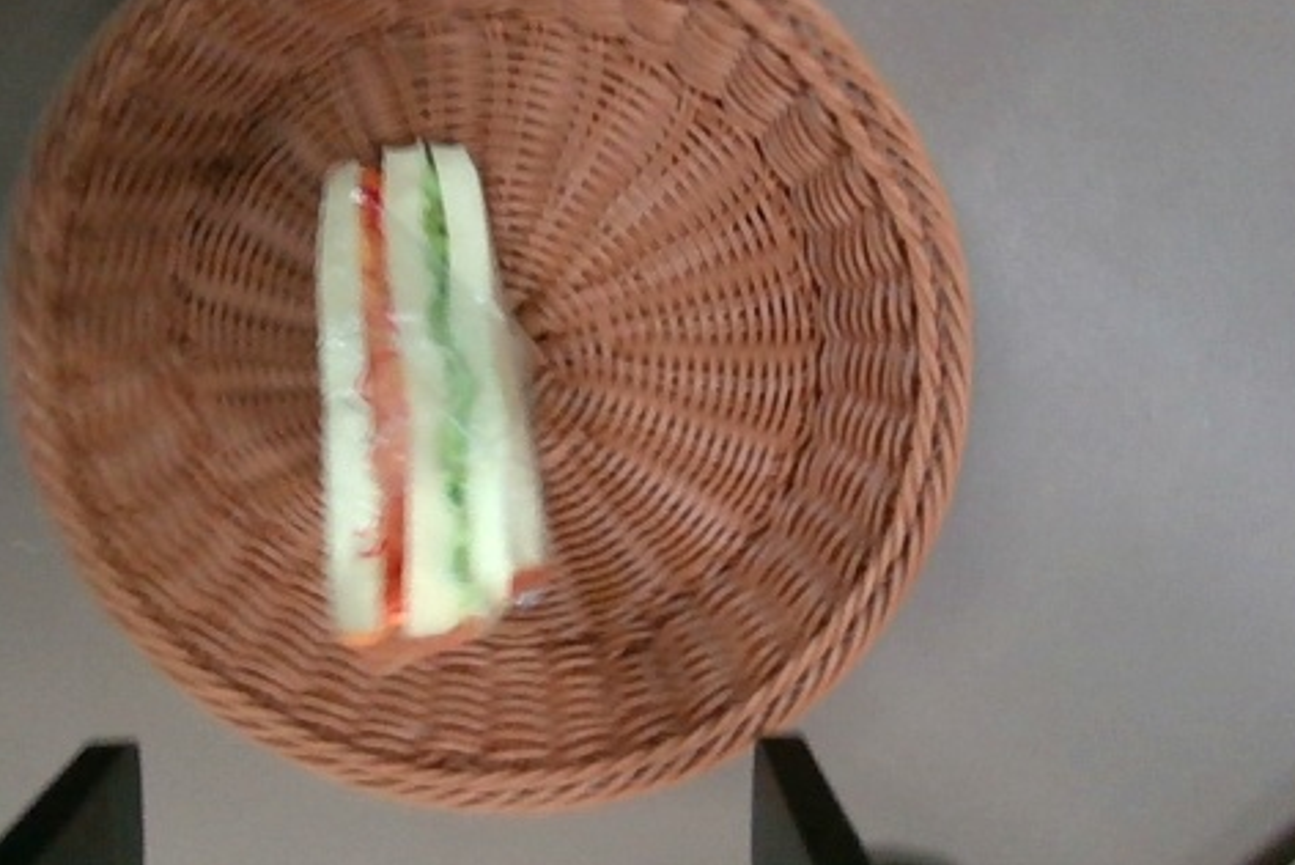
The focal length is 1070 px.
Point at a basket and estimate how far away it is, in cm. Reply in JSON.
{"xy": [755, 350], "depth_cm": 35.7}
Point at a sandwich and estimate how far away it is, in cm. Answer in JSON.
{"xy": [429, 437], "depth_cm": 28.3}
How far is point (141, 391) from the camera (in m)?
0.362
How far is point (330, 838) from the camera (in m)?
0.426
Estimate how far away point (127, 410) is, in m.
0.359
